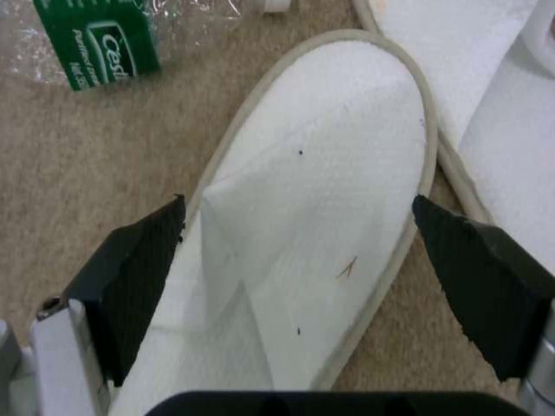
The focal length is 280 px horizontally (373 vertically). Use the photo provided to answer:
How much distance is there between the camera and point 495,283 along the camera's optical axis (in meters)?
0.079

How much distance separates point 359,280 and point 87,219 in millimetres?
160

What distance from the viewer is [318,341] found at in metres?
0.131

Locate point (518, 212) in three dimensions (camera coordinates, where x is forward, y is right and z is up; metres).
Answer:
(0.143, 0.129, -0.002)

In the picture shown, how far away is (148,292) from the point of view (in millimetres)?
87

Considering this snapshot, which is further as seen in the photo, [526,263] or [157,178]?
[157,178]

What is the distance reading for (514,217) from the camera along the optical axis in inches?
5.64

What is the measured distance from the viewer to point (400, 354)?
14.1 centimetres

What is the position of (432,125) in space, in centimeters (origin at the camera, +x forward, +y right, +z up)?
(14.8, 8.5, 3.4)

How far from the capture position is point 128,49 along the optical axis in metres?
0.161

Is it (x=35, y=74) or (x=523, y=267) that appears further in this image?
(x=35, y=74)

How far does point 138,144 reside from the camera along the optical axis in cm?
17.4

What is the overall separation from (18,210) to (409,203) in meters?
0.228

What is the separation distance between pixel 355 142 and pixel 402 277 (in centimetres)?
6.2

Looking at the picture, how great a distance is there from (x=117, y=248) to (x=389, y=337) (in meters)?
0.130

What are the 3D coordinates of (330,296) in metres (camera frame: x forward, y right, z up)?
(0.134, 0.026, -0.032)

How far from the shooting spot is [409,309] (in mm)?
146

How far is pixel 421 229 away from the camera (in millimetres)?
117

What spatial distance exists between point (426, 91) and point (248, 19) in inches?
4.70

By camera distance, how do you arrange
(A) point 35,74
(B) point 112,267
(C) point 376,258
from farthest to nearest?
1. (A) point 35,74
2. (C) point 376,258
3. (B) point 112,267

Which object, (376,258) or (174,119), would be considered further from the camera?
(174,119)

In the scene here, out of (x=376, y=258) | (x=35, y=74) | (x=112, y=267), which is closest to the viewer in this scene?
(x=112, y=267)

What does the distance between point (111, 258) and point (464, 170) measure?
0.169m
